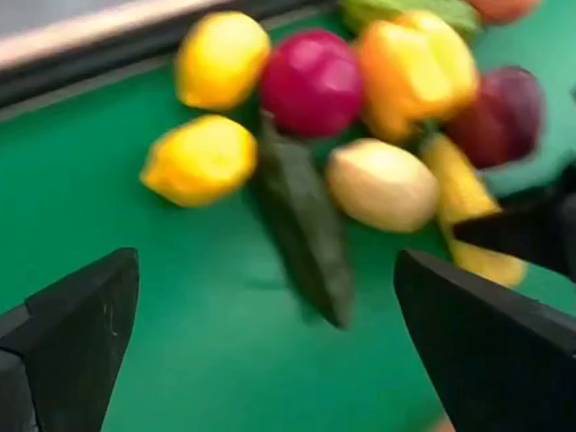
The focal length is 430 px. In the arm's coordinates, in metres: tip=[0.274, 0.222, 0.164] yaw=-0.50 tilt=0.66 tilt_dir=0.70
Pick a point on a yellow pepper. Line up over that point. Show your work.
Yellow pepper: at (418, 66)
Going straight down, the gripper lands at: (176, 293)
Offset right in the picture ≈ 0.141 m
Offset up in the picture ≈ 0.138 m
Picture right, in the arm's axes = (cos(yaw), sin(yaw)) = (cos(-0.50), sin(-0.50)) = (0.878, -0.479)
Picture up, in the arm's axes = (-sin(yaw), cos(yaw)) = (0.479, 0.878)
Move = offset right × picture right + offset up × picture up = 0.141 × (0.878, -0.479) + 0.138 × (0.479, 0.878) = (0.190, 0.054) m
Target = tip + move = (0.274, 0.222) + (0.190, 0.054) = (0.464, 0.276) m
Distance to move = √(0.190² + 0.054²) = 0.198 m
Lined up before the move (within 0.02 m)? 0.198 ≥ 0.02, so no
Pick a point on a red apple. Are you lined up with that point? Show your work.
Red apple: at (495, 130)
Going straight down, the gripper lands at: (176, 293)
Offset right in the picture ≈ 0.220 m
Offset up in the picture ≈ 0.113 m
Picture right, in the arm's axes = (cos(yaw), sin(yaw)) = (cos(-0.50), sin(-0.50)) = (0.878, -0.479)
Picture up, in the arm's axes = (-sin(yaw), cos(yaw)) = (0.479, 0.878)
Move = offset right × picture right + offset up × picture up = 0.220 × (0.878, -0.479) + 0.113 × (0.479, 0.878) = (0.247, -0.006) m
Target = tip + move = (0.274, 0.222) + (0.247, -0.006) = (0.521, 0.216) m
Distance to move = √(0.247² + (-0.006)²) = 0.247 m
Lined up (within 0.02 m)? 0.247 ≥ 0.02, so no
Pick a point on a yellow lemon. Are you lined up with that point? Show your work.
Yellow lemon: at (201, 162)
Going straight down, the gripper lands at: (176, 293)
Offset right in the picture ≈ 0.005 m
Offset up in the picture ≈ 0.071 m
Picture right, in the arm's axes = (cos(yaw), sin(yaw)) = (cos(-0.50), sin(-0.50)) = (0.878, -0.479)
Picture up, in the arm's axes = (-sin(yaw), cos(yaw)) = (0.479, 0.878)
Move = offset right × picture right + offset up × picture up = 0.005 × (0.878, -0.479) + 0.071 × (0.479, 0.878) = (0.038, 0.060) m
Target = tip + move = (0.274, 0.222) + (0.038, 0.060) = (0.312, 0.282) m
Distance to move = √(0.038² + 0.060²) = 0.071 m
Lined up (within 0.02 m)? 0.071 ≥ 0.02, so no
